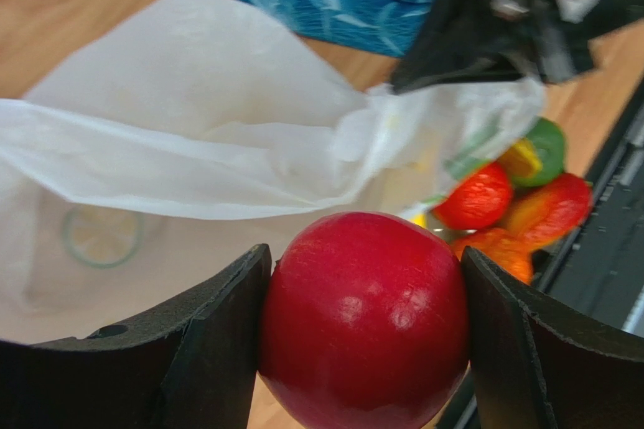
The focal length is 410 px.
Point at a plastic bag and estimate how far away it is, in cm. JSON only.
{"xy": [302, 145], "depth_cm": 28.4}
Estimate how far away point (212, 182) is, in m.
0.267
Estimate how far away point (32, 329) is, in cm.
33.7
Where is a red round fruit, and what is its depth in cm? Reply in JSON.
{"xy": [365, 347], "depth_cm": 10.4}
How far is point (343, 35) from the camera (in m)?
0.410
